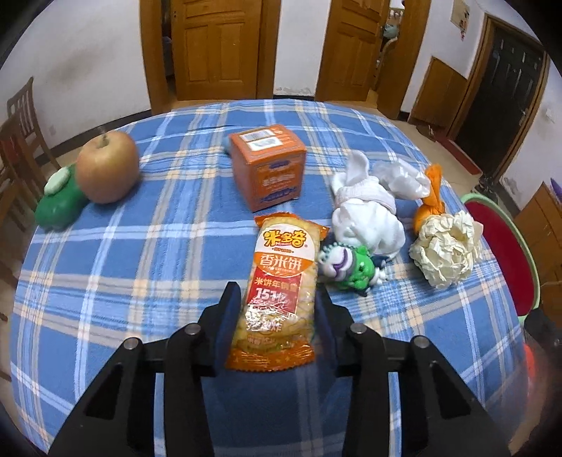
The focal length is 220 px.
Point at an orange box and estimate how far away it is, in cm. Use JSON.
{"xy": [270, 165], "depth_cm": 13.7}
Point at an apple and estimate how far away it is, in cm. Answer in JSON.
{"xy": [107, 172], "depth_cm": 13.0}
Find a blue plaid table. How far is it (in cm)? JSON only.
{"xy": [140, 267], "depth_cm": 12.9}
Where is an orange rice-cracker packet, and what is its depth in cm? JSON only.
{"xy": [281, 267], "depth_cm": 11.6}
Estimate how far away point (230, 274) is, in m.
0.134
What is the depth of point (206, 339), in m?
0.072
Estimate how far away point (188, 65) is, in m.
1.353
